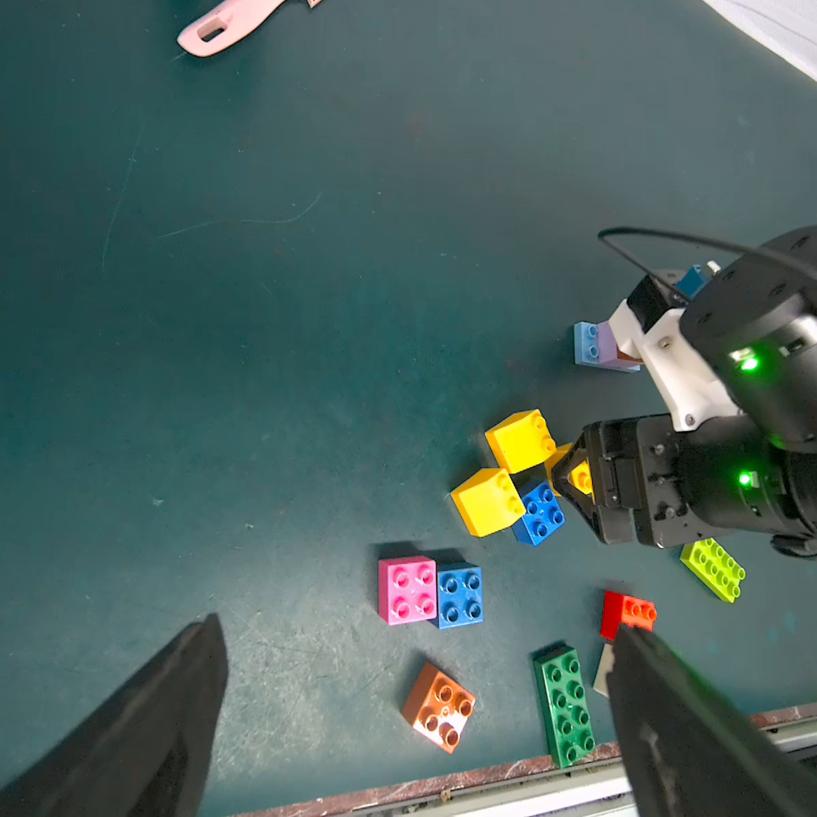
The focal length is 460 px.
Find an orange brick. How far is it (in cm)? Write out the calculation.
Position in the image: (437, 709)
Edges: (412, 689), (464, 724)
Apparent size = sqrt((464 - 412)**2 + (724 - 689)**2) = 63 px
True size ~ 3.7 cm
Distance from the camera = focal length * true size / apparent size = 460 * 3.7 / 63 = 27.0 cm
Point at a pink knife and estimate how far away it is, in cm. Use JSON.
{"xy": [223, 27], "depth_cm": 28.4}
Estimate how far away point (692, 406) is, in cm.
25.6
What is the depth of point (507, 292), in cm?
34.8
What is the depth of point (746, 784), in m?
0.060
